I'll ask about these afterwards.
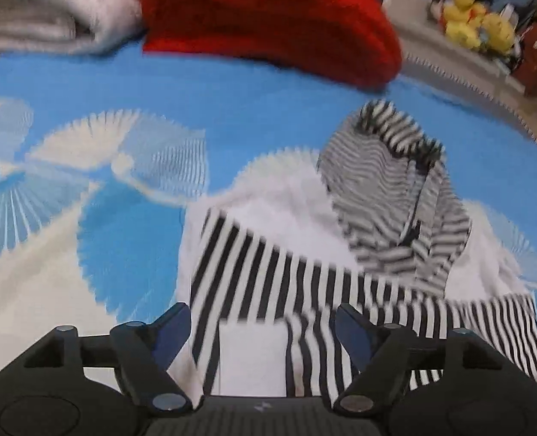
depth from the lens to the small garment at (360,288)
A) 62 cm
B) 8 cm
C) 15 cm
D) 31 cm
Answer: D
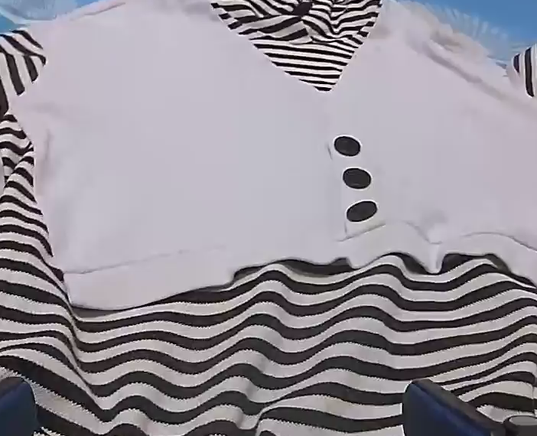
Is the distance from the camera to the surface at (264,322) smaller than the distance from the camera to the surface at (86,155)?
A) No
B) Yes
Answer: B
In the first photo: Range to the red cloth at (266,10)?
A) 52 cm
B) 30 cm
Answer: A
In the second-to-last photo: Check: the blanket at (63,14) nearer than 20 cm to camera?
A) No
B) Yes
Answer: A
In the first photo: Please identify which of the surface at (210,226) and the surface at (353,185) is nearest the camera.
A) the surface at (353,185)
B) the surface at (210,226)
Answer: B
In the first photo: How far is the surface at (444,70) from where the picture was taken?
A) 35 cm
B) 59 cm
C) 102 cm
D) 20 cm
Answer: C
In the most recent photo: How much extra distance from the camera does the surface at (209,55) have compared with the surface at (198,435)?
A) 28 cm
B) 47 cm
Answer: A
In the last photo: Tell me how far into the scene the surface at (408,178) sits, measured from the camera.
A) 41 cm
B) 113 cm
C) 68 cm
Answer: A
